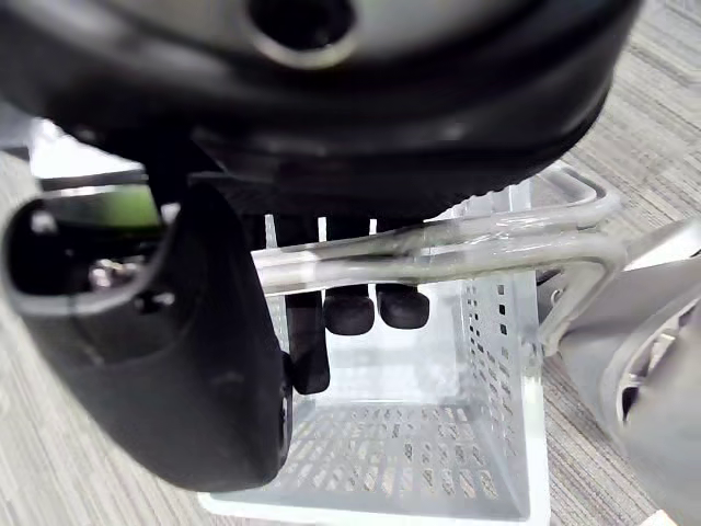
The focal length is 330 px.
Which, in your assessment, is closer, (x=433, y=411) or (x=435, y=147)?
(x=435, y=147)

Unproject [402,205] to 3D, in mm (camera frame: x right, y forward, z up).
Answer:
(10, 73, 14)

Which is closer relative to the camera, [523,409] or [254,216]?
[254,216]

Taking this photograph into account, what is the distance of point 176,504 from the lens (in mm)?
603

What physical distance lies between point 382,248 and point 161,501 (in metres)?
0.779

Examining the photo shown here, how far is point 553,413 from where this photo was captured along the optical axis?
581 millimetres

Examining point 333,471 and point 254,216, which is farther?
point 333,471

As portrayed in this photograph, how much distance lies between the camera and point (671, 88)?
1.743ft

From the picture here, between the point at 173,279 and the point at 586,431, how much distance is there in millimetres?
714

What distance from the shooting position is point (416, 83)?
0.047 metres

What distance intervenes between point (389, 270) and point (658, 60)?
755mm

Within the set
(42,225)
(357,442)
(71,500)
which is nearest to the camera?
(42,225)

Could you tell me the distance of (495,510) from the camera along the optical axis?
0.215m

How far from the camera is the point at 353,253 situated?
9.1 cm

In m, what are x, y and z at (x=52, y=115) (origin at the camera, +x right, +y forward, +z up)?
(-0.041, 0.044, 0.021)

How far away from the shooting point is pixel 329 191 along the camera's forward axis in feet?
0.209

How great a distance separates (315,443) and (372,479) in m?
0.067

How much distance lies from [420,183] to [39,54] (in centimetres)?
5.7

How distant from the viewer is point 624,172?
0.555 meters

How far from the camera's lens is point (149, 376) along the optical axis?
0.050 m

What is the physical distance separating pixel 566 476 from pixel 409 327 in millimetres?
657

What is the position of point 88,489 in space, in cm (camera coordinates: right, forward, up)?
(-56.2, 67.8, -46.2)

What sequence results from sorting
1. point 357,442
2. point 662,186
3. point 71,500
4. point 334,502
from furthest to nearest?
point 71,500
point 662,186
point 357,442
point 334,502
